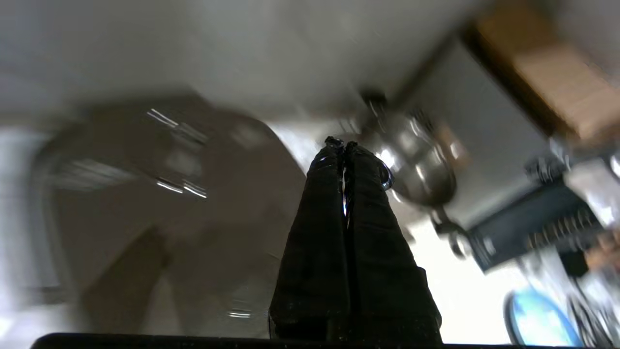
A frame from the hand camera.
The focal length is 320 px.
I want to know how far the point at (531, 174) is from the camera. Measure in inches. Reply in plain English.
The depth of the point at (531, 174) is 23.2 inches.

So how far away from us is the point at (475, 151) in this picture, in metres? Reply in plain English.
Along the camera's viewing axis, the point at (475, 151) is 0.670 metres out.

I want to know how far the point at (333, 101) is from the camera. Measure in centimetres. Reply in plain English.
In camera coordinates, the point at (333, 101) has a depth of 74.4 centimetres.

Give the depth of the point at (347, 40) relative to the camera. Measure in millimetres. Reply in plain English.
From where the picture was taken, the point at (347, 40) is about 600 millimetres away.

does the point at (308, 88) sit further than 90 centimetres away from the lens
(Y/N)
N

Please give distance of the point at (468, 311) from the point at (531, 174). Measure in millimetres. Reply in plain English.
Between the point at (468, 311) and the point at (531, 174), the distance is 316 millimetres.

